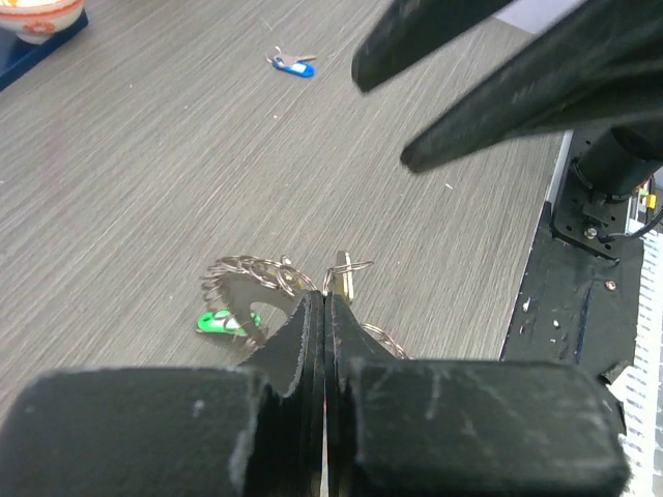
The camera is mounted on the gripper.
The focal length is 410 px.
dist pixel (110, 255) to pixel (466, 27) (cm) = 31
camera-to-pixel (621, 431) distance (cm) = 31
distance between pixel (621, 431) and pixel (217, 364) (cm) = 31
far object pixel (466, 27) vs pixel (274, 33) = pixel (274, 33)
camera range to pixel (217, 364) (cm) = 29
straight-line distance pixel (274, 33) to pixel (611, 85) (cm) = 48
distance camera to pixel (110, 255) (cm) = 32
